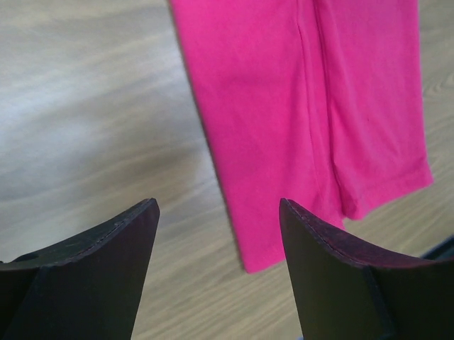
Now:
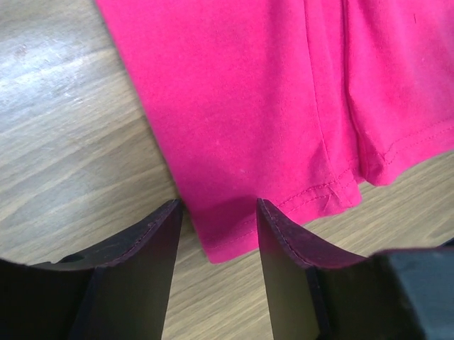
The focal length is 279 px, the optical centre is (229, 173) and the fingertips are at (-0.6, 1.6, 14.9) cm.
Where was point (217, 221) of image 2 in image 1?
[254, 243]
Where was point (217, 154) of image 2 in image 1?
[257, 198]
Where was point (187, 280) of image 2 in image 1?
[229, 288]
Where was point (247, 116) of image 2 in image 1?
[274, 176]
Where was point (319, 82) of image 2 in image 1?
[316, 155]
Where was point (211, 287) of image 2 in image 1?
[244, 295]
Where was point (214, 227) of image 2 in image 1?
[251, 247]
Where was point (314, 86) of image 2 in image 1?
[313, 159]
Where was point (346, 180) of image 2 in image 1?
[334, 217]
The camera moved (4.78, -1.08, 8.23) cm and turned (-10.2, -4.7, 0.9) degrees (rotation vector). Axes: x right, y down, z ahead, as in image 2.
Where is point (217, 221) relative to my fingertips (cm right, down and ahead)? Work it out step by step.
In image 1: (254, 243)
Lens distortion: small
With the camera's turn undone = (254, 243) rotated by (10.2, 4.7, -0.9) degrees = (277, 192)
Disparity in x = 277 - 217 = 60 px
Pixels from centre = 277 - 229 = 48 px
Depth = (focal length * move right - pixels from centre * move ahead) / disparity = (279 * 4.78 - 48 * 8.23) / 60 = (1333.62 - 395.04) / 60 = 938.58 / 60 = 15.6 cm
Right of the camera = (x - centre x) * depth / focal length = (217 - 229) * 15.6 / 279 = -0.7 cm
Down from the camera = (y - centre y) * depth / focal length = (221 - 173) * 15.6 / 279 = 2.7 cm
From the fingertips = (right, down, depth) - fingertips = (-0.7, 2.7, 15.6) - (-0.6, 1.6, 14.9) = (-0.1, 1.1, 0.7) cm
Between the fingers? maybe
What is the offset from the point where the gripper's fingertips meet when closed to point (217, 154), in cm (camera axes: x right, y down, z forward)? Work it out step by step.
In image 1: (257, 198)
Lens distortion: small
With the camera's turn undone = (257, 198) rotated by (10.2, 4.7, -0.9) degrees = (280, 148)
Disparity in x = 280 - 217 = 63 px
Pixels from centre = 280 - 229 = 51 px
Depth = (focal length * move right - pixels from centre * move ahead) / disparity = (279 * 4.78 - 51 * 8.23) / 63 = (1333.62 - 419.73) / 63 = 913.89 / 63 = 14.5 cm
Right of the camera = (x - centre x) * depth / focal length = (217 - 229) * 14.5 / 279 = -0.6 cm
Down from the camera = (y - centre y) * depth / focal length = (154 - 173) * 14.5 / 279 = -1.0 cm
From the fingertips = (right, down, depth) - fingertips = (-0.6, -1.0, 14.5) - (-0.6, 1.6, 14.9) = (0.0, -2.6, -0.4) cm
Between the fingers? no
